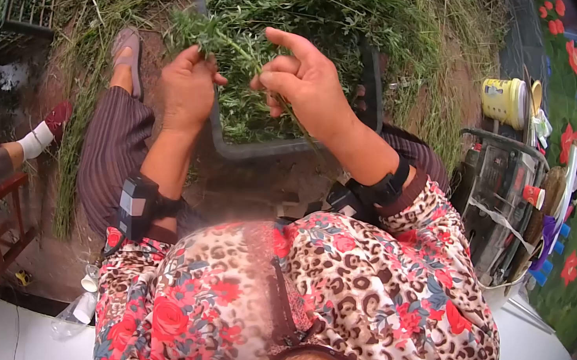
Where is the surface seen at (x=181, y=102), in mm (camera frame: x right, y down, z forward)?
(-113, -85, 233)

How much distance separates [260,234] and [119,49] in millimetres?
609

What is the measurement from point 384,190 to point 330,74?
141mm

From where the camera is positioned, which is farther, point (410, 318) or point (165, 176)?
point (165, 176)

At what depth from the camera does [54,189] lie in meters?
0.540

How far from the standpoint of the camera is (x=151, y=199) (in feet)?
0.712

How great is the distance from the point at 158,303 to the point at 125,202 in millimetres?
104

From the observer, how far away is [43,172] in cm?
50.7

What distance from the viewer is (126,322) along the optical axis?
0.517ft

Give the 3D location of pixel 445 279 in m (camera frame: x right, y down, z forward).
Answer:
(0.163, 0.098, 0.193)

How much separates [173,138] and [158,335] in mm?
200

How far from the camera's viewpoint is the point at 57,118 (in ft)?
1.463

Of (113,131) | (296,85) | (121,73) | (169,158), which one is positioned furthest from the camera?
(121,73)

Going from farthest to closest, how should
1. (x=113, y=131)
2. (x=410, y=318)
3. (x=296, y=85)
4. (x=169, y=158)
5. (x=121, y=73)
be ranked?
(x=121, y=73) > (x=113, y=131) > (x=169, y=158) > (x=296, y=85) > (x=410, y=318)

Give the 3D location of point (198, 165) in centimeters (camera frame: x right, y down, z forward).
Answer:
(-26.8, -4.3, 69.0)

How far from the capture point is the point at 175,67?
0.227 meters

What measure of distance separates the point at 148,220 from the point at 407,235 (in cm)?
31.5

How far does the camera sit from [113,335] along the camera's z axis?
0.477ft

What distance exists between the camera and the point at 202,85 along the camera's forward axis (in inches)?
9.35

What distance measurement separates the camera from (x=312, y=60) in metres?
0.221

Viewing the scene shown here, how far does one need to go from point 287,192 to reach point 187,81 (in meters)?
0.582
